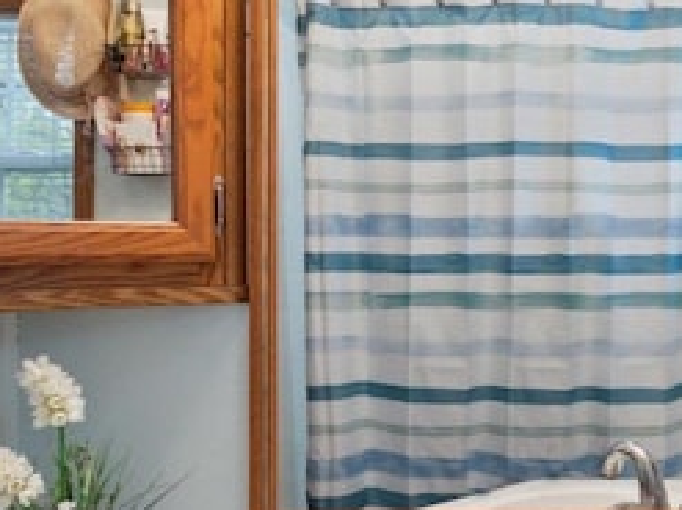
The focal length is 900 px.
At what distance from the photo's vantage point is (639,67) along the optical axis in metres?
1.22

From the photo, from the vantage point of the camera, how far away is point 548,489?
1234 millimetres

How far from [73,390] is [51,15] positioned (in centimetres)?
46

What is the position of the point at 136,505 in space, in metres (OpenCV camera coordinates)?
(-0.28, 0.36, 1.34)

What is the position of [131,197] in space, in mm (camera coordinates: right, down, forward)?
(-253, -71, 1190)

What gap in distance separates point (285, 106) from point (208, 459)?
51 centimetres

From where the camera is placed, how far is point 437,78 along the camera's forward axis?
50.2 inches

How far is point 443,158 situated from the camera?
4.17ft

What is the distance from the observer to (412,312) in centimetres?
128

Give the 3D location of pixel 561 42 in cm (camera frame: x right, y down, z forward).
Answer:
(31, -30, 124)

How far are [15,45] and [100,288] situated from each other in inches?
11.8

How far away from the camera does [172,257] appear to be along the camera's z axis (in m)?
1.20

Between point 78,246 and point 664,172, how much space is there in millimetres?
766

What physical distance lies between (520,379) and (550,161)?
0.31 m

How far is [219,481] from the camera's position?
1322 mm

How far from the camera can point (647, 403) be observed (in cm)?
120

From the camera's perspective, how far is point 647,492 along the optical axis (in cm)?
120

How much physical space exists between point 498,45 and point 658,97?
24cm
